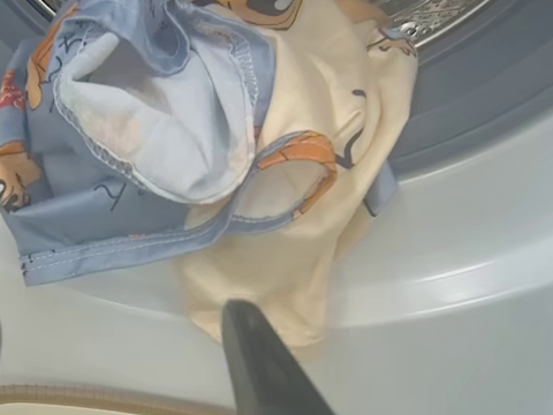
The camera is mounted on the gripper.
Query: Give me the depth of the spot at pixel (440,288). Give it in centimeters. Reply in plain English.
Result: The distance from the camera to the spot at pixel (440,288) is 30.6 centimeters.
Query: How far off is the spot at pixel (436,366) from the spot at pixel (138,332) in centimeters? Reply in plain English.
Result: From the spot at pixel (138,332) to the spot at pixel (436,366) it is 16.4 centimeters.
Query: Let me know the depth of the spot at pixel (138,332). Give it in centimeters. Reply in plain English.
Result: From the lens, the spot at pixel (138,332) is about 31.9 centimeters away.
Query: Tell me the distance between the camera and the spot at pixel (355,385). Give it in centimeters. Reply in plain English.
Result: The z-distance from the camera to the spot at pixel (355,385) is 35.1 centimeters.
Query: From where this photo was taken, how far away is the spot at pixel (436,366) in centimeters? Reply in plain English.
Result: Looking through the camera, the spot at pixel (436,366) is about 33.6 centimeters away.
